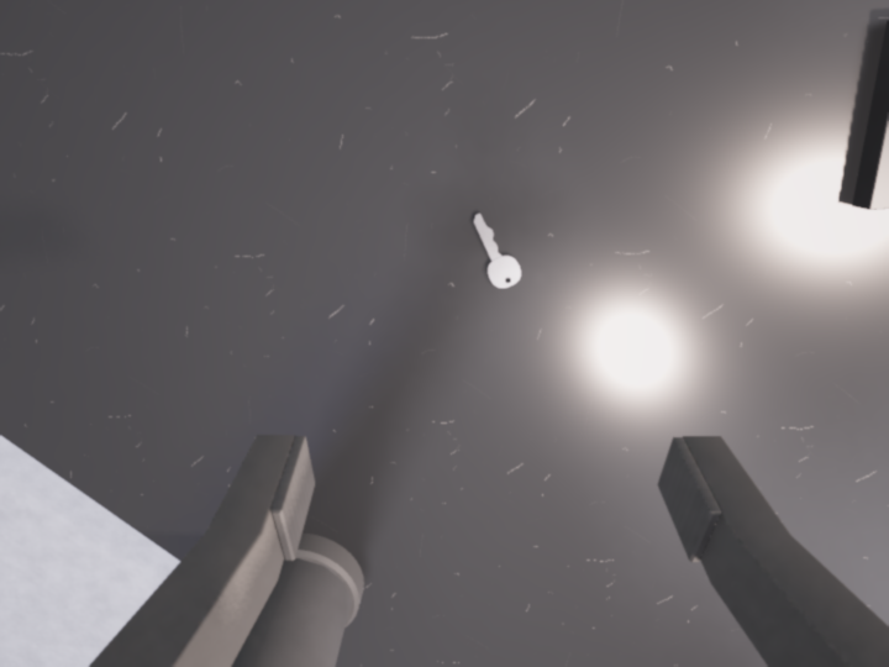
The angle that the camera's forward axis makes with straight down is 22°.
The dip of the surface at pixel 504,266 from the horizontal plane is 0°.
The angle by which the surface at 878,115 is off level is 90°.
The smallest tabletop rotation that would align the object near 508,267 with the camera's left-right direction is 64°.
